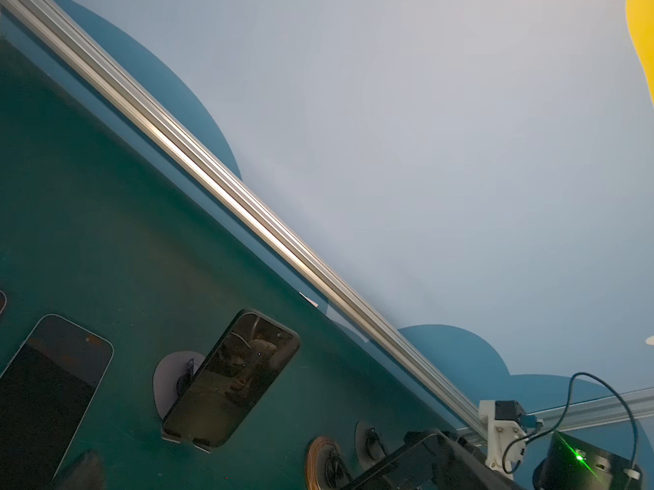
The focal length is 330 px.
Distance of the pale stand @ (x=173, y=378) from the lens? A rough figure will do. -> 33cm
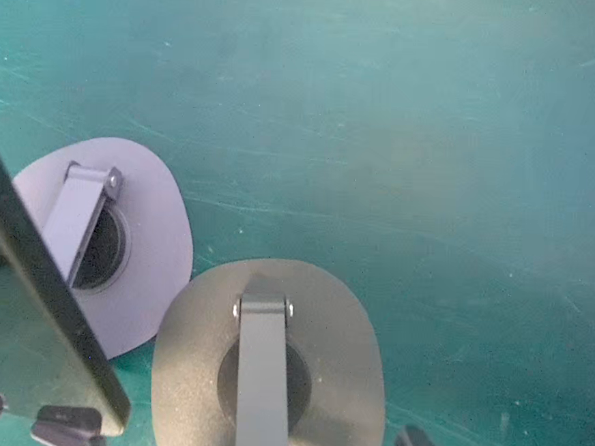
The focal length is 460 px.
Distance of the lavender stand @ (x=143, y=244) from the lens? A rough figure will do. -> 18cm
